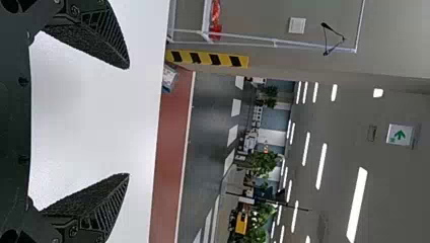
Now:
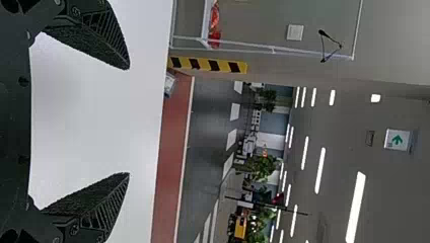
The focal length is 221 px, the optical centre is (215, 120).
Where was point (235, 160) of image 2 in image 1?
[236, 156]
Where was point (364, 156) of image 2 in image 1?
[366, 151]
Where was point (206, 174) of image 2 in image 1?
[207, 170]
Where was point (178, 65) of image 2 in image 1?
[179, 59]
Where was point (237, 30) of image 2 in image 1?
[238, 24]
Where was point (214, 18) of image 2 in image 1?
[215, 11]
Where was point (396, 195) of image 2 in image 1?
[397, 191]
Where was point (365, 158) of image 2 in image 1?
[367, 154]
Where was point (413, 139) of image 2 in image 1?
[416, 134]
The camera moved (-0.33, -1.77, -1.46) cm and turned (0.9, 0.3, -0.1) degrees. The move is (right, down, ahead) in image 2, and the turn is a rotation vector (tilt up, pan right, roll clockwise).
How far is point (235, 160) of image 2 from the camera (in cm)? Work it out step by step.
In image 1: (236, 156)
Lens distortion: small
Without the rotation = (236, 156) rotated by (-0.9, -0.3, 0.1) degrees = (235, 160)
Disparity in x = 235 - 235 = 0 px, too small to triangulate
Depth by eye: about 901.3 cm
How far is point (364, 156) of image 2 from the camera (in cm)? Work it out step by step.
In image 1: (366, 151)
Lens distortion: small
Without the rotation = (366, 151) rotated by (-0.9, -0.3, 0.1) degrees = (365, 155)
Disparity in x = 365 - 364 = 1 px, too small to triangulate
Depth by eye: about 354.5 cm
